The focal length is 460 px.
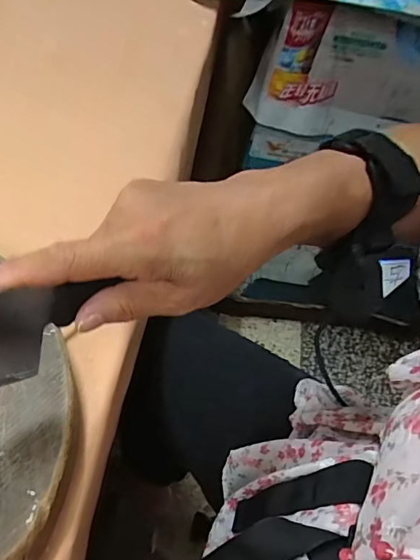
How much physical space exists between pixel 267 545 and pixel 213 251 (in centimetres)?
19.7

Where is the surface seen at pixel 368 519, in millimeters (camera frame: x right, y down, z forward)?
(86, 133, 250)

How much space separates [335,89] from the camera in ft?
2.832

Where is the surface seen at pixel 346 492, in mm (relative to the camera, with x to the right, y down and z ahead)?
(91, 146, 308)

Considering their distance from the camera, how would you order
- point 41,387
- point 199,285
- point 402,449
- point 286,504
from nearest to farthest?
1. point 199,285
2. point 402,449
3. point 41,387
4. point 286,504

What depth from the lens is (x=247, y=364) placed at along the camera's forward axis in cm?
57.4

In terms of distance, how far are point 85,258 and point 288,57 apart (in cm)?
72.8

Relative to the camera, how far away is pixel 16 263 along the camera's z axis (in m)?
0.201

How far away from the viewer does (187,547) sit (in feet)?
2.931

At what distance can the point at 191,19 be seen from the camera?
0.778 metres

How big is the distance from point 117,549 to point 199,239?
85.5 cm

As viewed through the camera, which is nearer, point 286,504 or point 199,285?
point 199,285

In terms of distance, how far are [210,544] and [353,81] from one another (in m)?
0.746

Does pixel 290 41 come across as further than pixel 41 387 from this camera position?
Yes

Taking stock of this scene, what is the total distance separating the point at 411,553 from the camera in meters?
0.207

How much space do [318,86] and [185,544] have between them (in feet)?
2.909

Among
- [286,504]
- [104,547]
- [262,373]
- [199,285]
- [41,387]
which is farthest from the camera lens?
[104,547]

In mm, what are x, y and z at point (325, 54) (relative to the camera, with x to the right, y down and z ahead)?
(165, -333, 833)

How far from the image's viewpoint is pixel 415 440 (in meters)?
0.256

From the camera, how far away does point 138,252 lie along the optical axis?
0.691ft

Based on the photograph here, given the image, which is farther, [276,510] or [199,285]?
[276,510]

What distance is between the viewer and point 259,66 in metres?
0.880

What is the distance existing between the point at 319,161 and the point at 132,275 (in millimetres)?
135
